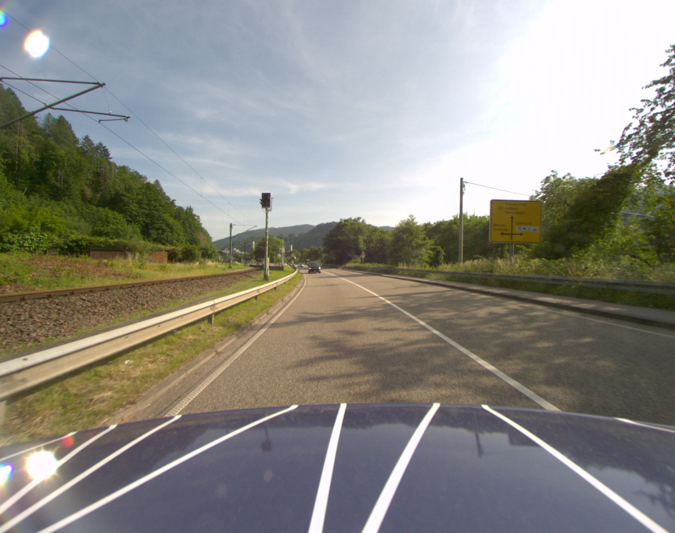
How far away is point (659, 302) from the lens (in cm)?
658

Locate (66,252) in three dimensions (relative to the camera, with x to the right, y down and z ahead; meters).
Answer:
(-36.74, -1.88, 38.33)

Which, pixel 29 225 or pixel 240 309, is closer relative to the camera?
pixel 240 309

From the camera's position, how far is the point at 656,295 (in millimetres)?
6678

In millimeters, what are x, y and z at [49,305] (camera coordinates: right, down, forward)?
(-6639, 915, 6537)

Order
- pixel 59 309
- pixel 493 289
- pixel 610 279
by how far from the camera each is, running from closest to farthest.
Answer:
pixel 59 309, pixel 610 279, pixel 493 289

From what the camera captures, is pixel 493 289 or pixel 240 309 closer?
pixel 240 309

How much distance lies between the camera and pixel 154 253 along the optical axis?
3927 cm

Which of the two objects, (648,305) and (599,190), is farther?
(599,190)

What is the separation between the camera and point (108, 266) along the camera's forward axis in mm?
19055

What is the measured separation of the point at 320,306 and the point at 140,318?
5.75 metres

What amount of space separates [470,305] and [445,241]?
5993cm

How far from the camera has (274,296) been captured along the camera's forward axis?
13.1m

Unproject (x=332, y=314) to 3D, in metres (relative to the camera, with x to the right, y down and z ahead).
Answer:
(-0.16, 1.58, 9.12)

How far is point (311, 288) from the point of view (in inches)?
759

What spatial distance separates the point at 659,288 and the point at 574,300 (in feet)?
6.31

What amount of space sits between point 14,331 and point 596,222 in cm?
2478

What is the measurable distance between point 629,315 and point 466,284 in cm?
829

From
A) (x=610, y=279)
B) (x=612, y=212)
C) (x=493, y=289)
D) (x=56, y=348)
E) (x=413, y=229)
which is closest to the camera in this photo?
(x=56, y=348)

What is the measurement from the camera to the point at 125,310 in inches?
314

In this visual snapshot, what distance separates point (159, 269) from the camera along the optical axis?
26254 mm

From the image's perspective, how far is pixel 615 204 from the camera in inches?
651

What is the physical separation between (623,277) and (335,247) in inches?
2672
